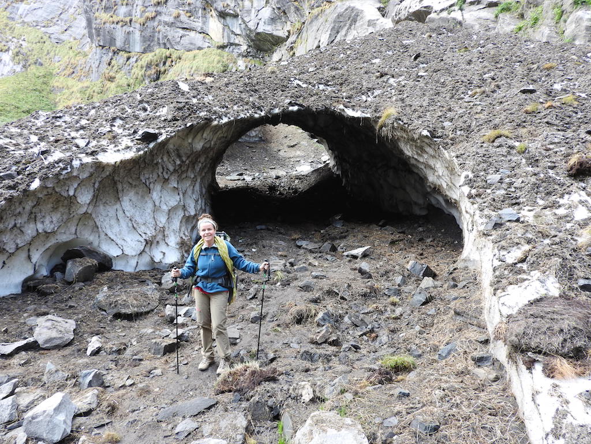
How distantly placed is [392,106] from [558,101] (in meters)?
3.56

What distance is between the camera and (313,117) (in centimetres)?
1142

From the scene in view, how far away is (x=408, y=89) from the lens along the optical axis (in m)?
10.4

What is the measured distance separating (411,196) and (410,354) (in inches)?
290

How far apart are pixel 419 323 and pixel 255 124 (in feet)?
24.9

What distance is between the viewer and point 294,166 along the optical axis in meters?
23.7

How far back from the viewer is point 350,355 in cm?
480

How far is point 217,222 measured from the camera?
11.5 meters

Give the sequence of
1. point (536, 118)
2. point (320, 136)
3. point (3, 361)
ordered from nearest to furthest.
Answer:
point (3, 361)
point (536, 118)
point (320, 136)

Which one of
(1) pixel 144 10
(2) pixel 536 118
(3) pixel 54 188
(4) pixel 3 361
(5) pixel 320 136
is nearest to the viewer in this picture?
(4) pixel 3 361

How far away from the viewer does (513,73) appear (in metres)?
9.83

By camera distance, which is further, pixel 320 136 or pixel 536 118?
pixel 320 136

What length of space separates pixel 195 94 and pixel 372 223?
20.7 feet

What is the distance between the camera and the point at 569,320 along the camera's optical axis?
137 inches

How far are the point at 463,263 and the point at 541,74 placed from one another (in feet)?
20.1

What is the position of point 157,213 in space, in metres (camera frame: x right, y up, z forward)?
(-3.15, 0.20, 8.64)

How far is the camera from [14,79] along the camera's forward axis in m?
37.4

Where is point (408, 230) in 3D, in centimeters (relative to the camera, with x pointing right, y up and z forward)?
(315, -25, 1059)

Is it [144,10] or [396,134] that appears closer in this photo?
[396,134]

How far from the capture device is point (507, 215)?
18.4 feet

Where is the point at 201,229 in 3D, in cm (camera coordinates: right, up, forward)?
(-109, -9, 442)

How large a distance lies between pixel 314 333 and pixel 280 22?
3011 cm

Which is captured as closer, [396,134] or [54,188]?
[54,188]
